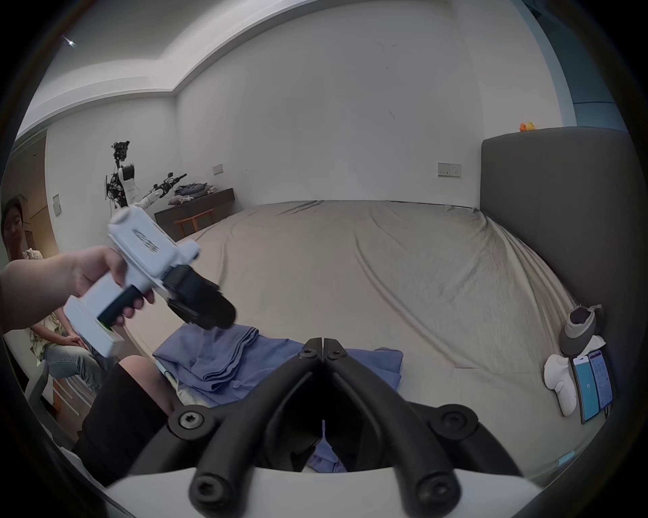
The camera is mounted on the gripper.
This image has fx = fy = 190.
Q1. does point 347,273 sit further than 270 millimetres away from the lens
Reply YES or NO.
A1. YES

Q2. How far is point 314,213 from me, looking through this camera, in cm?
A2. 117.8 centimetres

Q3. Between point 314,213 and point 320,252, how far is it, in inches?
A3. 22.8 inches

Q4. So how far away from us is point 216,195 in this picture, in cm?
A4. 162.9 centimetres

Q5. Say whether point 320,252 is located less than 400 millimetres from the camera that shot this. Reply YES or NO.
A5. NO

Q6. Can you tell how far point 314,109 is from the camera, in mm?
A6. 1167 millimetres

